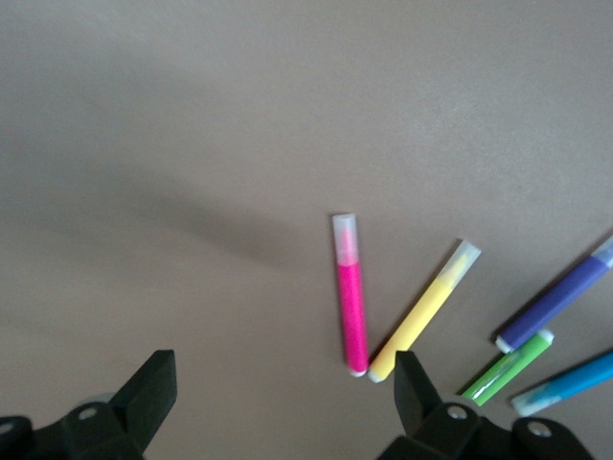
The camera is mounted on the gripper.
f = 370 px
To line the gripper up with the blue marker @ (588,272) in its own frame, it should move 8.4 inches right and 1.0 inches up.
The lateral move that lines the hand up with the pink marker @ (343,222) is 1.3 inches right.
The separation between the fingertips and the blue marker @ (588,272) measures 9.5 inches.
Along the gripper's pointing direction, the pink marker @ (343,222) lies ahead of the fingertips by 4.0 inches.
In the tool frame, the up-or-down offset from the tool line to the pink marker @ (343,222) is 2.4 inches up.
